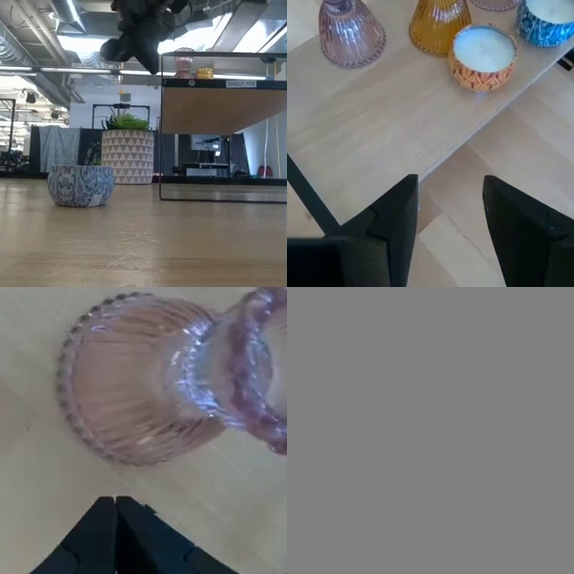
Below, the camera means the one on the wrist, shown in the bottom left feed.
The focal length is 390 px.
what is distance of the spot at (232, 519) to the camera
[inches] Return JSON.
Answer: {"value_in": 7.6}
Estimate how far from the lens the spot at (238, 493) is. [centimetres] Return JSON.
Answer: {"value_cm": 19.4}
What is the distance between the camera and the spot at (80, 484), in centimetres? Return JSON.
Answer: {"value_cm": 31.3}
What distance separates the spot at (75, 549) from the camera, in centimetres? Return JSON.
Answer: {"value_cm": 7.0}
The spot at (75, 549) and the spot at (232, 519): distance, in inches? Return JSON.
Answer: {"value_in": 5.3}
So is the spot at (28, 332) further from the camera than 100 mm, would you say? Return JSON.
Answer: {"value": true}
